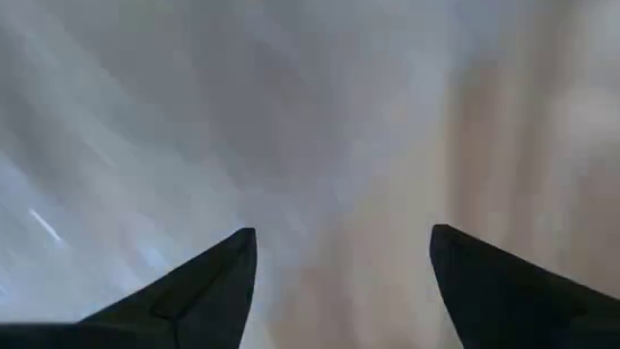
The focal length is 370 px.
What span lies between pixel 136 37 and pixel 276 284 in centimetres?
11.2

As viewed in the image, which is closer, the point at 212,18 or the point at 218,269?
the point at 218,269

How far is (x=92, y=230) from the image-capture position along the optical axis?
0.420 ft

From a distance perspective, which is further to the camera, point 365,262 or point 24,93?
point 365,262

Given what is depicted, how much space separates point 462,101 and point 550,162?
7.5cm

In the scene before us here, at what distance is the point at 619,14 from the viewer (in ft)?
0.514

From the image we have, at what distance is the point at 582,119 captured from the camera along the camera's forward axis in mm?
180

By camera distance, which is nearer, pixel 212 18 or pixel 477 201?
pixel 212 18

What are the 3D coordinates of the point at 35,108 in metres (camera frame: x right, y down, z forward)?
(-0.079, -0.019, 0.107)

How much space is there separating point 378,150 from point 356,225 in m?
0.036

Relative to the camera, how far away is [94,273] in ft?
0.443

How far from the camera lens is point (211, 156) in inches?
5.11

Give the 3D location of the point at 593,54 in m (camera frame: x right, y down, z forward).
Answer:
(0.129, -0.054, 0.163)

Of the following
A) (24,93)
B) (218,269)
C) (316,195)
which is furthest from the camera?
(316,195)

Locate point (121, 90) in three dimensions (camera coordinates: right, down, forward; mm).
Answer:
(-57, -25, 112)

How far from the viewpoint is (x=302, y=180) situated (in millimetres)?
145

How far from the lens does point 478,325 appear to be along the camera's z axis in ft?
0.265

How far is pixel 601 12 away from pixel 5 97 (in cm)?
22.0

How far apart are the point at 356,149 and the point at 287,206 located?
0.036m

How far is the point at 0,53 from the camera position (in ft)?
0.325

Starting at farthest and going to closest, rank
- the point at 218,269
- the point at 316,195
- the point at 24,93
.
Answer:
1. the point at 316,195
2. the point at 24,93
3. the point at 218,269

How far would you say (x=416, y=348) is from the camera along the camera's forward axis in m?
0.226
